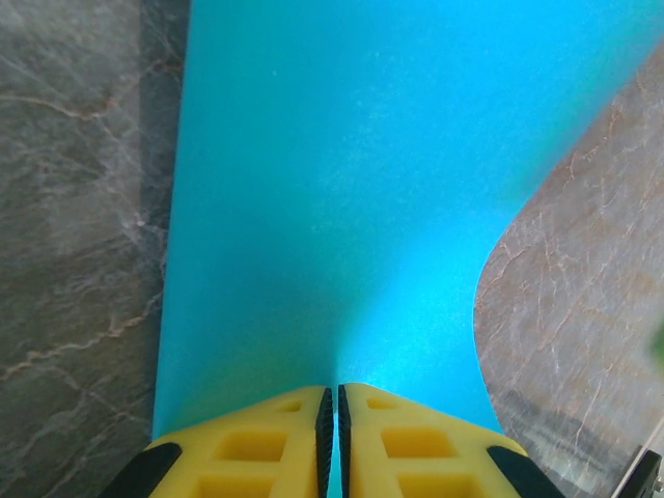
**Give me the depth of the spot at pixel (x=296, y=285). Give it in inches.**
3.1 inches

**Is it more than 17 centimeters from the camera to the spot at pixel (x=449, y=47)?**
No

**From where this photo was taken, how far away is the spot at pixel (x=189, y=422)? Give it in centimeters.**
7.2 centimeters

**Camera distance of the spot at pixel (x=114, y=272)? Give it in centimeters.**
6.0 centimeters

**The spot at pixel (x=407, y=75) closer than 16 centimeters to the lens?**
Yes

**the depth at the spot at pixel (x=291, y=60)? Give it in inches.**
2.6 inches

